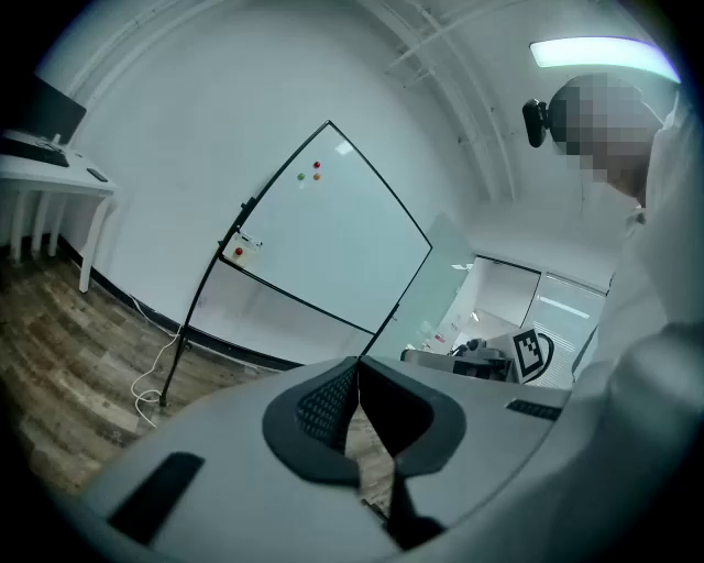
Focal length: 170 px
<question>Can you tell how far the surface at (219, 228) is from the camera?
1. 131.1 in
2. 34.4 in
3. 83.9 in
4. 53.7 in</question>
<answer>2. 34.4 in</answer>
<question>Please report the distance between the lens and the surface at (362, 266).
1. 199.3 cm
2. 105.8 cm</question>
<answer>2. 105.8 cm</answer>
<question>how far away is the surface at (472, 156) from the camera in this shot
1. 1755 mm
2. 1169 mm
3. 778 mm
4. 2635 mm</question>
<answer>1. 1755 mm</answer>
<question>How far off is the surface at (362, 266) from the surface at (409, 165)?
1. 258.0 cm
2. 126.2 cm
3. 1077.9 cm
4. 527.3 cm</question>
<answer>2. 126.2 cm</answer>
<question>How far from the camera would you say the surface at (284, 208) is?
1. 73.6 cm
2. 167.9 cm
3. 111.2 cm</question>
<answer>1. 73.6 cm</answer>
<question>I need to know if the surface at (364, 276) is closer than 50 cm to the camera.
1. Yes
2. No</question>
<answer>2. No</answer>
